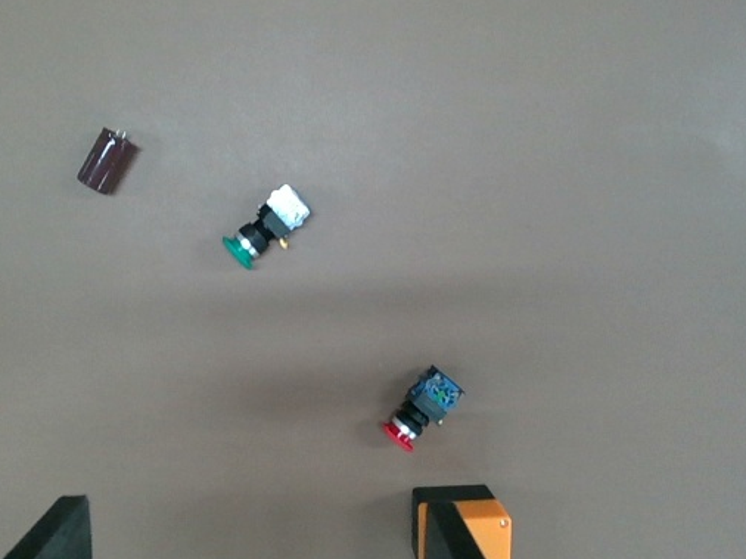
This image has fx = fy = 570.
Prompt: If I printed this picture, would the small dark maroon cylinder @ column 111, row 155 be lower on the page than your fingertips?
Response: no

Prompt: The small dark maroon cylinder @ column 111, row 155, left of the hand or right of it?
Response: left

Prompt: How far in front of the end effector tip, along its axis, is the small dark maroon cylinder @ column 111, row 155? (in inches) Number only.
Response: 13.6

